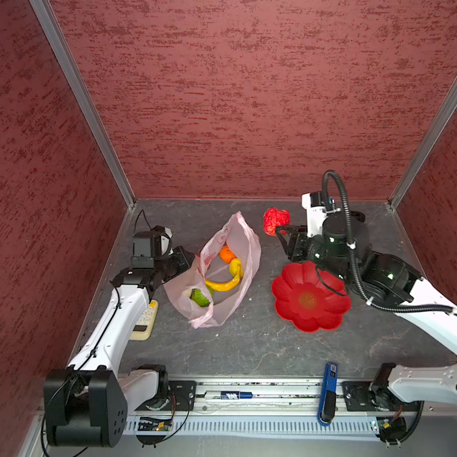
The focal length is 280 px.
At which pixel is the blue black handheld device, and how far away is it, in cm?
(329, 385), 75.5 cm
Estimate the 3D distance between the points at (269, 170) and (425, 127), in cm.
59.1
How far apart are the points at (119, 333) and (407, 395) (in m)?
0.617
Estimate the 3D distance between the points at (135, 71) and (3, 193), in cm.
50.5
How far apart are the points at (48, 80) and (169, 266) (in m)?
0.621
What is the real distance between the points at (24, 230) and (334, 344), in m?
0.910
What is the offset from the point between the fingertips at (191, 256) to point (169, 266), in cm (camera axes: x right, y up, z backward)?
-2.8, -1.2, 13.9
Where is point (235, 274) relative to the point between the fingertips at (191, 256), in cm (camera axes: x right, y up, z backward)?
13.0, -7.3, -9.1
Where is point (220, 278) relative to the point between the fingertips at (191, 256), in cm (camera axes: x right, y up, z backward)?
7.3, -9.3, -13.1
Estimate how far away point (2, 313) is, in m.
0.622
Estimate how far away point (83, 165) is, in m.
0.929
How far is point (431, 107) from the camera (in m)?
0.943
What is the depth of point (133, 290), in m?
0.550
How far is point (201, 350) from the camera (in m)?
0.835
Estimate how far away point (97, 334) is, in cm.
46.3
